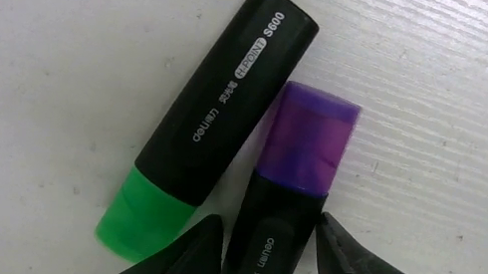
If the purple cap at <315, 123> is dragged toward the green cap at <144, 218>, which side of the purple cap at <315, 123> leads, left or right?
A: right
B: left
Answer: B
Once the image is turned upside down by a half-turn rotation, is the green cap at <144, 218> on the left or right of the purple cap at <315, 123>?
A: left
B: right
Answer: B
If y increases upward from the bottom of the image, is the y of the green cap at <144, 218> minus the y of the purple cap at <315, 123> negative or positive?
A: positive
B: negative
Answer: B
